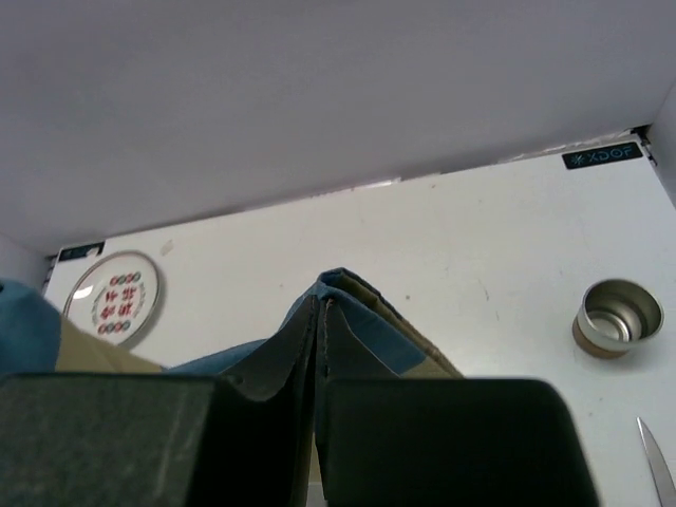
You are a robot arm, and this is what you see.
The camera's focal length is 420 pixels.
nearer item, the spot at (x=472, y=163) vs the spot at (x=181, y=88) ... The spot at (x=181, y=88)
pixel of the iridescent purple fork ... Can't see any iridescent purple fork
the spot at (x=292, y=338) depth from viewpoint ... 101 mm
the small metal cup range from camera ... 500 mm
